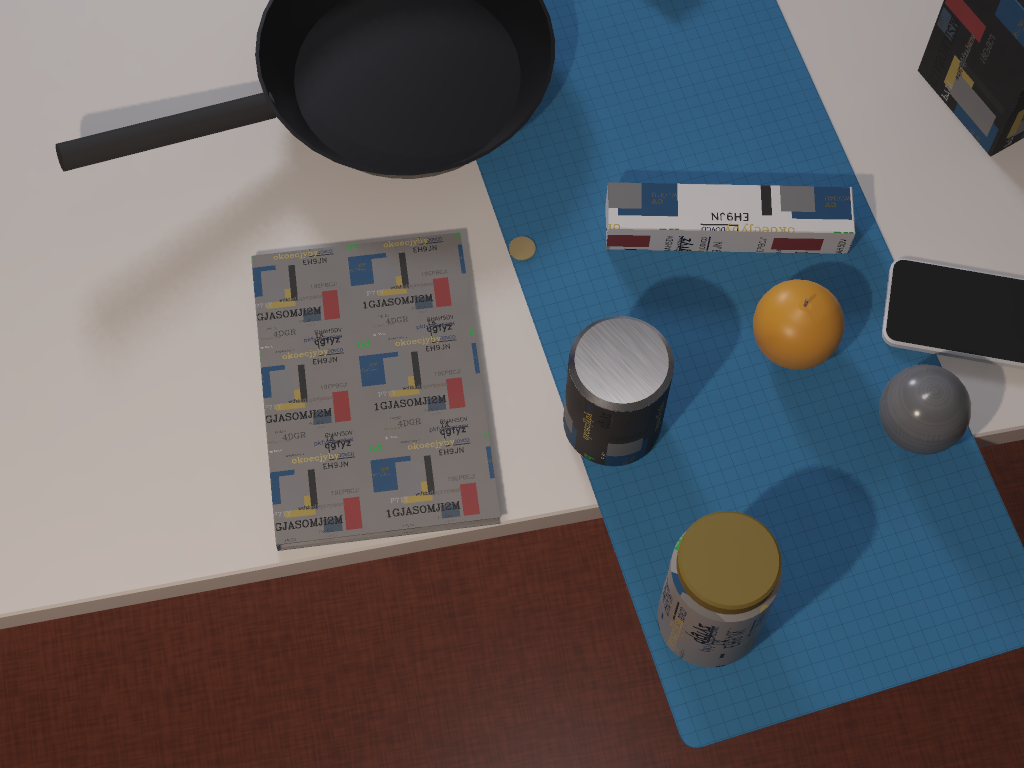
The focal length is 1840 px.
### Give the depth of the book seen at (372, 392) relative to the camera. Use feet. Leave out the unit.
4.5

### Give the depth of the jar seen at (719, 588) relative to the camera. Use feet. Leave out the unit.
3.9

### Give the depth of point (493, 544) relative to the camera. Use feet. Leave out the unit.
6.5

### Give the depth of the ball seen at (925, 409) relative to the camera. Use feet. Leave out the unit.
4.3

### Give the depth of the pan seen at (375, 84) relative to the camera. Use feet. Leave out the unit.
4.9

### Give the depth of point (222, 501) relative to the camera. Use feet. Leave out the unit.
4.5

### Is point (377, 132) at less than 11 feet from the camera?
Yes

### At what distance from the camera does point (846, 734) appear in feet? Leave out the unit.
6.3

